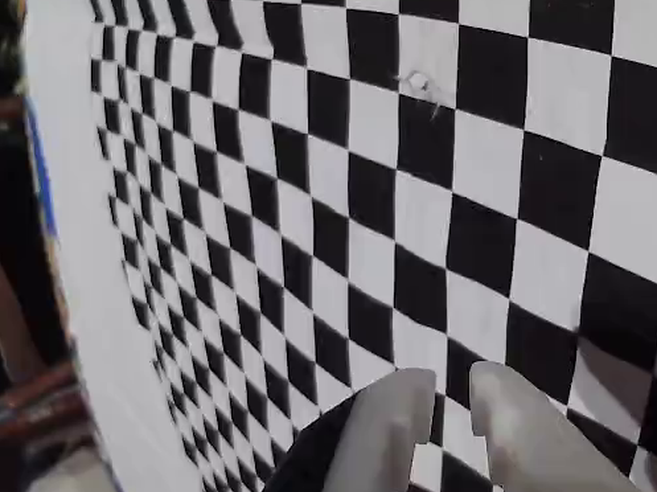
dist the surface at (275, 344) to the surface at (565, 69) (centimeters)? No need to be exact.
Around 17 cm
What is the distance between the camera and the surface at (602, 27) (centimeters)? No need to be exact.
Around 12 cm
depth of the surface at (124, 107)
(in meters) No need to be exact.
Around 0.34 m
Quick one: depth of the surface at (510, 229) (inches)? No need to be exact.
Around 6 in
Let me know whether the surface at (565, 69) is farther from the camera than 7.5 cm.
Yes
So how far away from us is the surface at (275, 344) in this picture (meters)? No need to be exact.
Around 0.27 m
